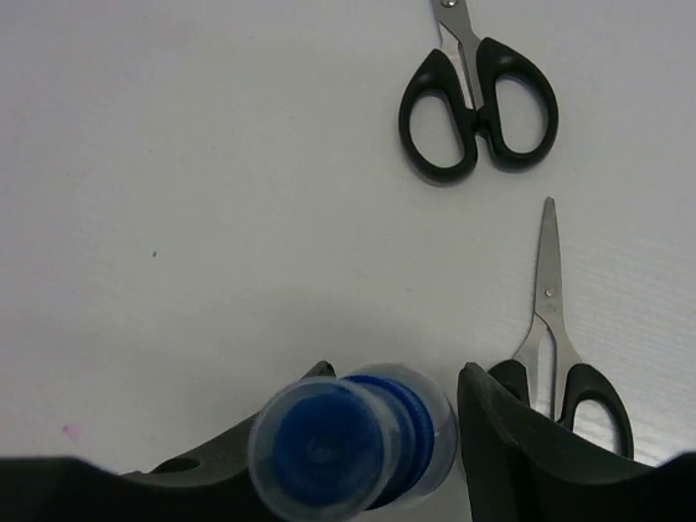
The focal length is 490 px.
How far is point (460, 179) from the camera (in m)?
0.196
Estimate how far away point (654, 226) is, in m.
0.185
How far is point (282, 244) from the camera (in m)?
0.202
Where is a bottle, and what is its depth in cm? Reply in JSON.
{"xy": [356, 443], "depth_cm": 5.8}
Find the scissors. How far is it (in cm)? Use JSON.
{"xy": [469, 62], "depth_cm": 20.4}
